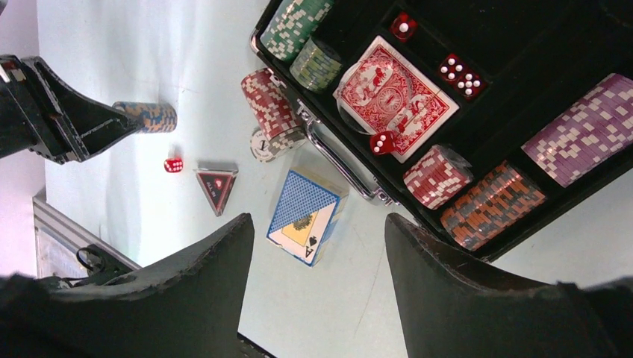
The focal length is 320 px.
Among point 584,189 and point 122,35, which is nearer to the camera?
point 584,189

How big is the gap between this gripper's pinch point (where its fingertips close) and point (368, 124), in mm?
154

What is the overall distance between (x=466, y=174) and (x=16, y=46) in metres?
0.747

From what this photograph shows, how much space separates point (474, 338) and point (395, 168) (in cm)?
21.9

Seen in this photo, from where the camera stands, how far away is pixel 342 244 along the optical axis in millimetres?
351

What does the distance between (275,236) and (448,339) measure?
0.301 meters

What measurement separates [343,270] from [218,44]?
0.300m

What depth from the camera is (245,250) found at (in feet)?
0.440

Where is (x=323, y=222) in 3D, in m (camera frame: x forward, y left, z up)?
(0.332, -0.004, -0.044)

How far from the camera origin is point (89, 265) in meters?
0.595

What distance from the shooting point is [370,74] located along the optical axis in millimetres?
272

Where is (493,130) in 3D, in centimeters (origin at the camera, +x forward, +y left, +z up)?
(25.1, -13.7, 3.9)

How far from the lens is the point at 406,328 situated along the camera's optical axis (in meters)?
0.112

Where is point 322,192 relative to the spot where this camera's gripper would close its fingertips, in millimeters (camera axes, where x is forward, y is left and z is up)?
(176, -4, 5)

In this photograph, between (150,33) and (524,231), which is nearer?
(524,231)

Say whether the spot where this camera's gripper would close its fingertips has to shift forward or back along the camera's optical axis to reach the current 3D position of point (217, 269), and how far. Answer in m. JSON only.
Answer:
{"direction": "back", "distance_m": 0.051}

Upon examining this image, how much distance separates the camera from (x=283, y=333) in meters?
0.415

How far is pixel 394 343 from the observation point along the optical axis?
343 mm

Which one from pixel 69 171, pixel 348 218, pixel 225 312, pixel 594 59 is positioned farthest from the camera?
pixel 69 171

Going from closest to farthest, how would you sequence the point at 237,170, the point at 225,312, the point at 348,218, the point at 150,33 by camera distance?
1. the point at 225,312
2. the point at 348,218
3. the point at 237,170
4. the point at 150,33

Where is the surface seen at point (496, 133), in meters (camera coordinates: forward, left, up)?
(0.251, -0.139, 0.037)

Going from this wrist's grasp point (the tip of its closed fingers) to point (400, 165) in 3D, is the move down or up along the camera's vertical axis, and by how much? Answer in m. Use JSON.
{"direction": "up", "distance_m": 0.030}

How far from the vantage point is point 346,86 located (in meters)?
0.284

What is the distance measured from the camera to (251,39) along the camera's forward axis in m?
0.315

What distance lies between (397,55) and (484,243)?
6.53 inches

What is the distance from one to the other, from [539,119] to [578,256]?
0.117 m

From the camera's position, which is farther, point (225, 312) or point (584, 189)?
point (584, 189)
